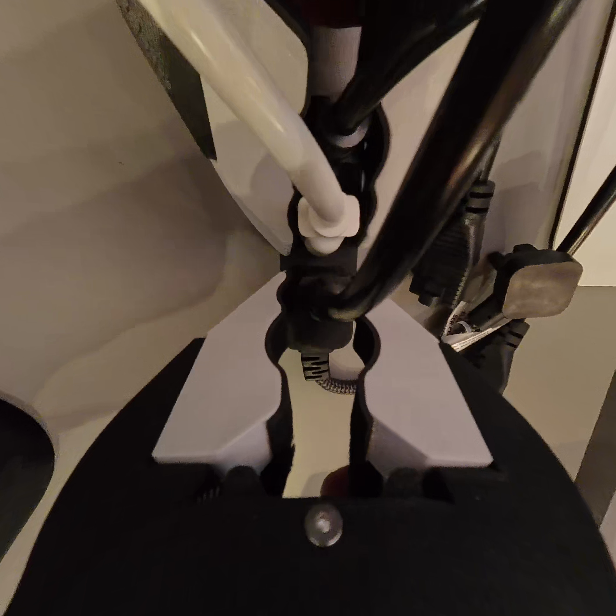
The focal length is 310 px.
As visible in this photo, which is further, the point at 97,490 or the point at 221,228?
the point at 221,228

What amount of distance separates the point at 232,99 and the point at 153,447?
0.067 m

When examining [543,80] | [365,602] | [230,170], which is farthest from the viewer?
[543,80]

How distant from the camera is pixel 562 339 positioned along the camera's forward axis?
21.1cm

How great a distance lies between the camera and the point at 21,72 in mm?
141

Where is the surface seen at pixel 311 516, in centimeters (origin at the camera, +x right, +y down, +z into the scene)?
(0.1, 3.4, 5.1)

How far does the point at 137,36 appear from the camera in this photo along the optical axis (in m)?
0.072

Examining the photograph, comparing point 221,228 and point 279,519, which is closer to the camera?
point 279,519

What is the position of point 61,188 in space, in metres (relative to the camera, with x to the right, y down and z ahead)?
(-0.117, -0.057, 0.156)

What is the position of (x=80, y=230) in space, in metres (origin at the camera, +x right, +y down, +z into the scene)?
(-0.113, -0.039, 0.163)

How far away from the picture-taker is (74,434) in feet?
0.647

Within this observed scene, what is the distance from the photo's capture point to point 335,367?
0.658 ft

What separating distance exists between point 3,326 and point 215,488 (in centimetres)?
18.0

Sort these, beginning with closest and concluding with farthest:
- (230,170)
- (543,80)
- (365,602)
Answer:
(365,602)
(230,170)
(543,80)

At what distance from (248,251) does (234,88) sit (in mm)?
125

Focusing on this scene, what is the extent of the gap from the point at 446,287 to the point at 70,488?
162 mm

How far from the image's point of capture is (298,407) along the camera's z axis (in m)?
0.207

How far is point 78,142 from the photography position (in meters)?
0.151

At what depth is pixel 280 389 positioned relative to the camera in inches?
3.08

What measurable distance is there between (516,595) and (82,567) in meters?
0.063

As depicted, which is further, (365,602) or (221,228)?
(221,228)

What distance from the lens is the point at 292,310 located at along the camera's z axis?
0.127m

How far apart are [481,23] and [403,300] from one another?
16.1 centimetres
